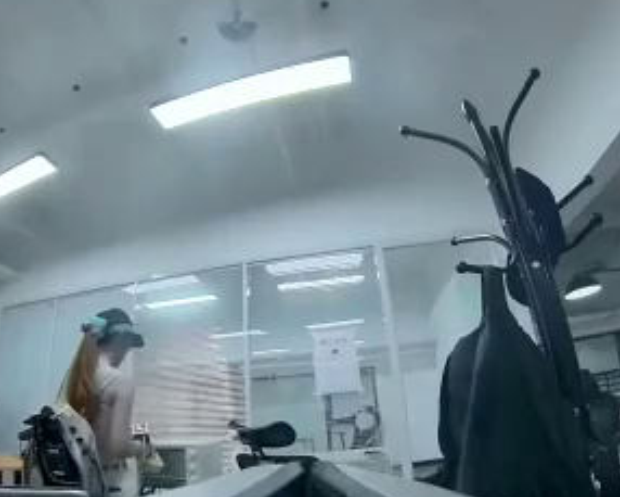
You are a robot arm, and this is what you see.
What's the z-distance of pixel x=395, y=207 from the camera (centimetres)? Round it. 270
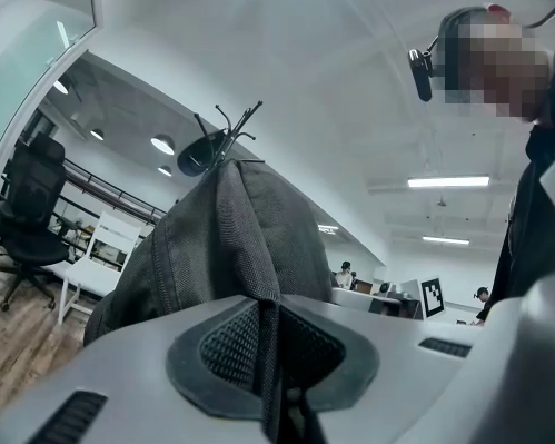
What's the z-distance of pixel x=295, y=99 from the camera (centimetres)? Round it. 229
